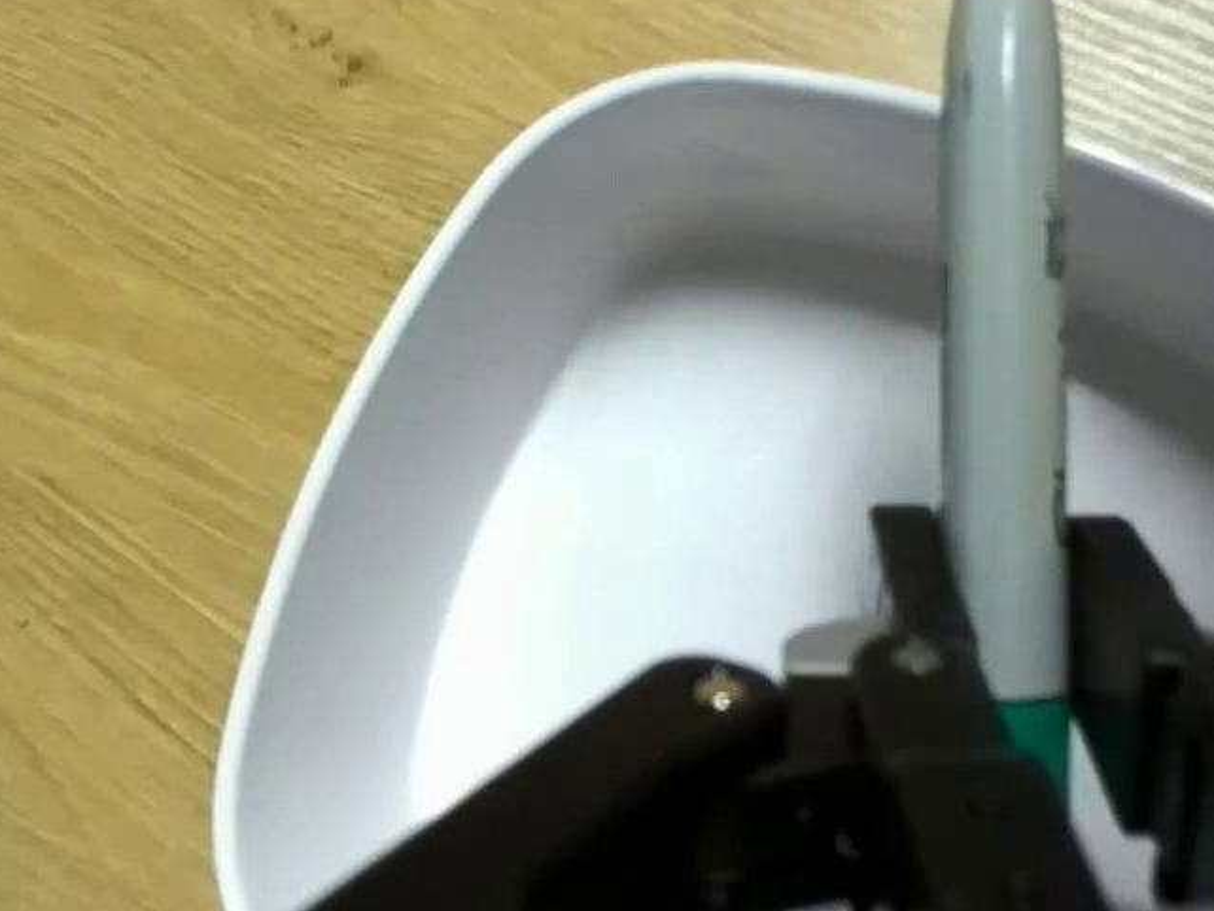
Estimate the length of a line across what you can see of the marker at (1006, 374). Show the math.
True size ≈ 1.4 cm
Edge pixels: (943, 375), (1064, 374)
Size in pixels = sqrt((1064 - 943)^2 + (375 - 374)^2) = 121 px
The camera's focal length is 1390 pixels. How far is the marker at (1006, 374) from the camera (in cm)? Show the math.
Distance = focal length * true size / size in pixels = 1390 * 1.4 / 121 = 16.1 cm
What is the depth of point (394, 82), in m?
0.296
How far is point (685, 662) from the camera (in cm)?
12.3
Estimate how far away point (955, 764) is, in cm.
10.5
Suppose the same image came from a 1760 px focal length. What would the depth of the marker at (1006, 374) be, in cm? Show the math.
Distance = focal length * true size / size in pixels = 1760 * 1.4 / 121 = 20.4 cm
